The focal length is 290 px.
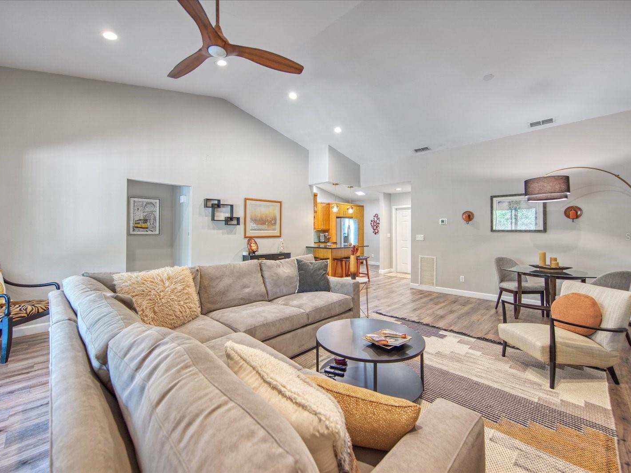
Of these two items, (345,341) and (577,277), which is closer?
(345,341)

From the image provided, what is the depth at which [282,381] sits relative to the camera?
30.6 inches

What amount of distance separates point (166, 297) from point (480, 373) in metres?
2.69

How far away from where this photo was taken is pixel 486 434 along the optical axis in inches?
69.9

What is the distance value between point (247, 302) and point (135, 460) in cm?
224

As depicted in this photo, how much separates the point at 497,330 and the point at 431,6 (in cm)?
362

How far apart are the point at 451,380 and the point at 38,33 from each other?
4936 millimetres

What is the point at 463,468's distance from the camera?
2.85 ft

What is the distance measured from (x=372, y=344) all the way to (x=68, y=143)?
4.34m

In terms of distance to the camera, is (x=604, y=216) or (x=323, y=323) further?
(x=604, y=216)

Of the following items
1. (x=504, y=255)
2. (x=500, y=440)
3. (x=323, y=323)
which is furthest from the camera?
(x=504, y=255)

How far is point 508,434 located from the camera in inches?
69.8

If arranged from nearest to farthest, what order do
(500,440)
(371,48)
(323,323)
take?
(500,440) < (323,323) < (371,48)

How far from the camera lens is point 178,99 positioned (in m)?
4.57

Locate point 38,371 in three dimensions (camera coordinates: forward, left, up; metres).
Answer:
(2.51, 2.44, -1.19)

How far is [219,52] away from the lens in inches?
93.4

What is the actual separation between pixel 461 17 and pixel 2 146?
5.16 metres

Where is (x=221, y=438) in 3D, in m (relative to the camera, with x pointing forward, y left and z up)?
(0.52, 0.17, -0.36)

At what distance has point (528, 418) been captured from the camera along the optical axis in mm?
1924

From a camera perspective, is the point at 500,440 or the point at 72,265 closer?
the point at 500,440

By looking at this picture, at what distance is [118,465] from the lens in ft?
2.04

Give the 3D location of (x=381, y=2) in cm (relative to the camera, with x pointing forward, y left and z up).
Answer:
(288, -65, 233)

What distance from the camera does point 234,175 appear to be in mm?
5255
